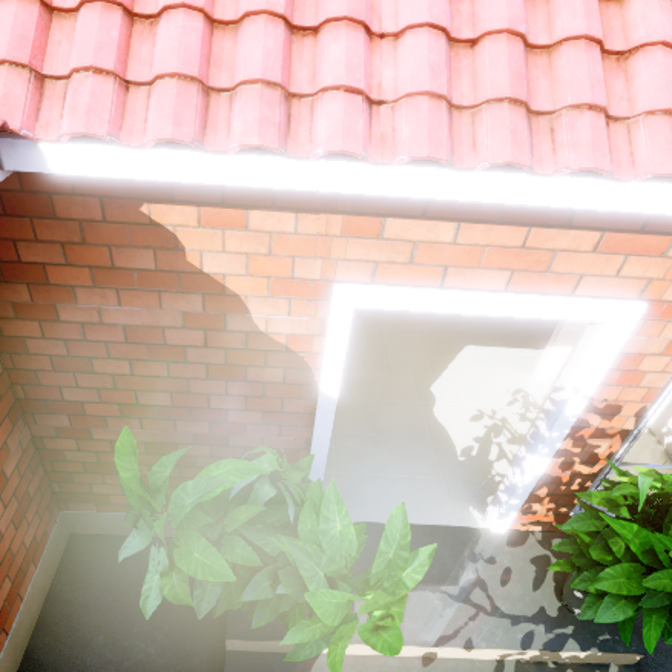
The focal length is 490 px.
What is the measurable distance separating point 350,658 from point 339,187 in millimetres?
3152

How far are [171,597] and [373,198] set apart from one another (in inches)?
85.1

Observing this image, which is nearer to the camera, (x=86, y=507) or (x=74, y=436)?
(x=74, y=436)

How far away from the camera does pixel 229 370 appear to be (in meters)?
3.04

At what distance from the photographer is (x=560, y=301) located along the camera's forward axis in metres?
2.91

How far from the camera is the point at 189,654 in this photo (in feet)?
10.8

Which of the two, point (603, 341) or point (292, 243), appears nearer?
point (292, 243)

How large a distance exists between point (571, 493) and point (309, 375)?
243 cm

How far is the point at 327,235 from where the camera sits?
8.56 feet

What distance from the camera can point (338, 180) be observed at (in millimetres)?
2173

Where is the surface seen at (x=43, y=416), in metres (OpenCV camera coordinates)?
(-2.02, 0.55, 3.14)

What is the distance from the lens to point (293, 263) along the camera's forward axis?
2.68 meters

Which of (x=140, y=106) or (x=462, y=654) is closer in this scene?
(x=140, y=106)

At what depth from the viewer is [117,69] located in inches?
79.5

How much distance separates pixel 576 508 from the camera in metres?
4.08

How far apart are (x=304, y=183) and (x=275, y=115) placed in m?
0.28

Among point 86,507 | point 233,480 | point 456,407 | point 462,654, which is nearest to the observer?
point 233,480

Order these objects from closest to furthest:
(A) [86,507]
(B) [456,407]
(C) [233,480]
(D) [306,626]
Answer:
(D) [306,626], (C) [233,480], (A) [86,507], (B) [456,407]

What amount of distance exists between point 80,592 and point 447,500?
3196mm

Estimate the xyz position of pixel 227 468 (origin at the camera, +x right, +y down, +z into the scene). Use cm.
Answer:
(-55, 67, 237)

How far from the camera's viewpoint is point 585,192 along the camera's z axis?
2.31 meters

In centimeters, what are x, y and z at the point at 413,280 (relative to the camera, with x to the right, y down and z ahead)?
(41, -29, 280)

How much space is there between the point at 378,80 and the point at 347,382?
12.3 ft
